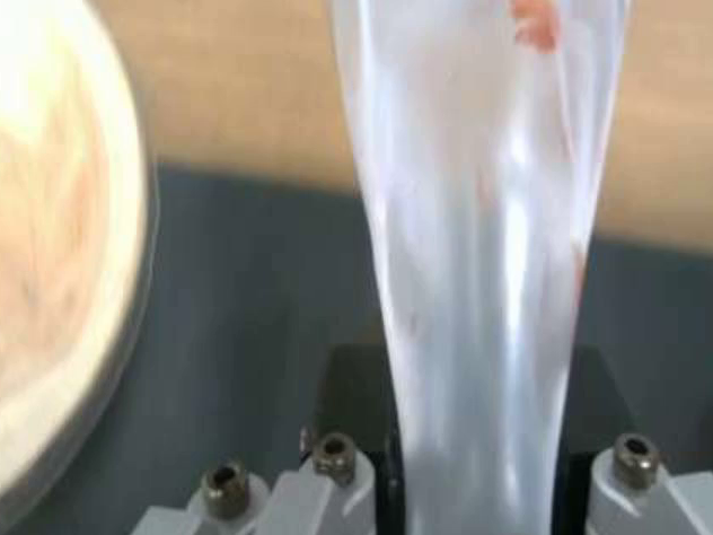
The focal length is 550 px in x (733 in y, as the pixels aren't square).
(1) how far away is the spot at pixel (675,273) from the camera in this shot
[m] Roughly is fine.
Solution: Approximately 0.24 metres.
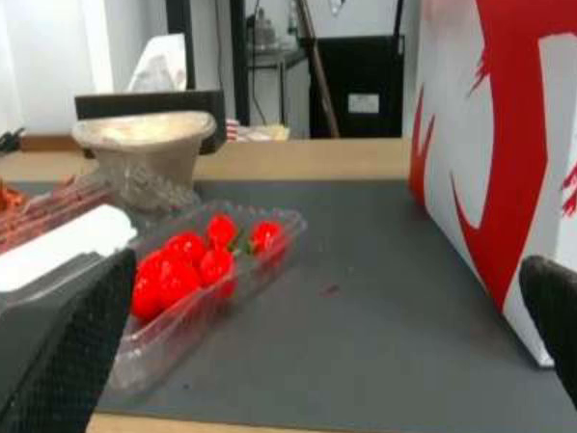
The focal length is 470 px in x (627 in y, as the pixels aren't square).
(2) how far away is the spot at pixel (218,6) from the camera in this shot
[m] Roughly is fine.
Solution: Approximately 1.30 metres.
